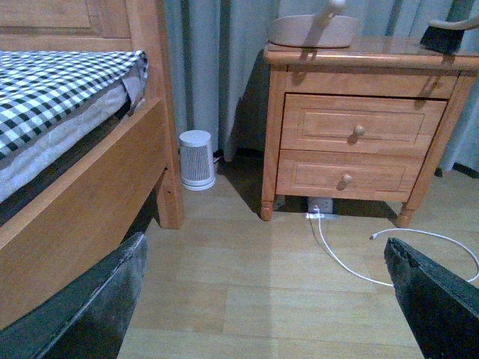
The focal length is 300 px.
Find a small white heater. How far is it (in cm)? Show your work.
Position in the image: (196, 159)
Opposite edges: (194, 131), (199, 190)
Size in the image = √((199 − 194)² + (190 − 131)²) = 59 px
Physical size ≈ 21.7 cm
Distance = focal length × physical size / size in the image = 300 × 21.7 / 59 = 110.3 cm
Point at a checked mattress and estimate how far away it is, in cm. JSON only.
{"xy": [53, 90], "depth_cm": 36.9}
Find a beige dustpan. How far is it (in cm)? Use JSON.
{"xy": [313, 29], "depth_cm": 66.5}
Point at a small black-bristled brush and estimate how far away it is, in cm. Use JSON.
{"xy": [449, 34], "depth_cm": 66.6}
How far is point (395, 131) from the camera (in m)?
0.775
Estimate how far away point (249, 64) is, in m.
1.079
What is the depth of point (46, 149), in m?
0.328
